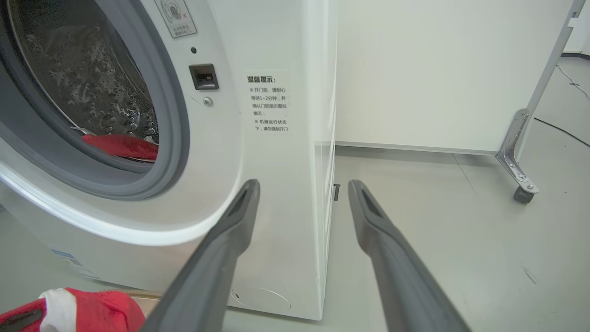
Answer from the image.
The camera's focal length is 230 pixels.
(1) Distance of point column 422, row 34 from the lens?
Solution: The depth is 56.7 cm.
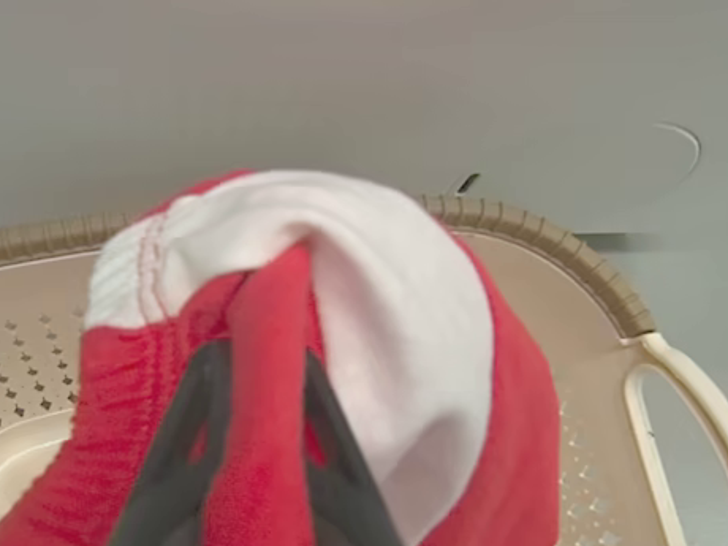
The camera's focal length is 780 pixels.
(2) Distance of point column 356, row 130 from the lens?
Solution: The depth is 29.5 cm.
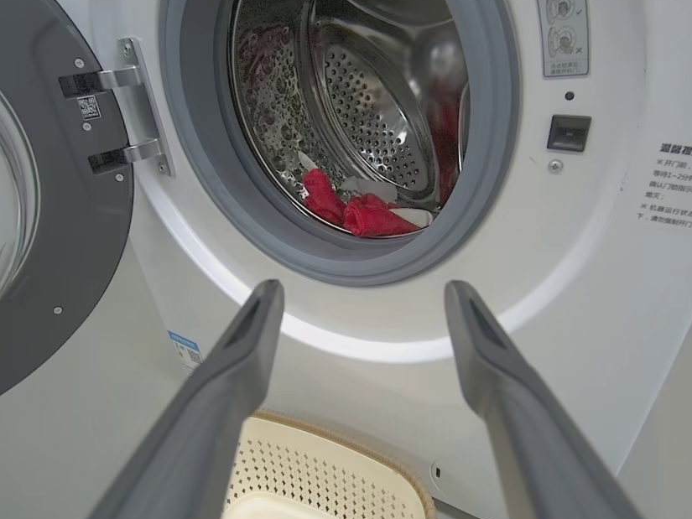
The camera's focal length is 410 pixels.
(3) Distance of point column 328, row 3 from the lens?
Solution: The depth is 58.9 cm.
